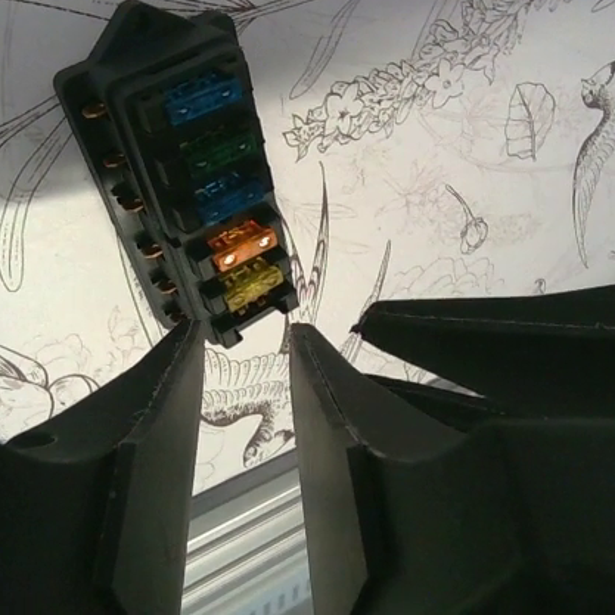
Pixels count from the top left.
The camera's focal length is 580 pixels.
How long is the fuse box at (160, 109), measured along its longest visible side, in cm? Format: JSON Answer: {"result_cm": 10.0}
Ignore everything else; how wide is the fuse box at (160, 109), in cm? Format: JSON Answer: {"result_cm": 5.0}
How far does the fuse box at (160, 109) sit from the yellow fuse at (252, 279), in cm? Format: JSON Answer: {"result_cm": 6.1}
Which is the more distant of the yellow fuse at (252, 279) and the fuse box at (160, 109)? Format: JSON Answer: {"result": "yellow fuse"}
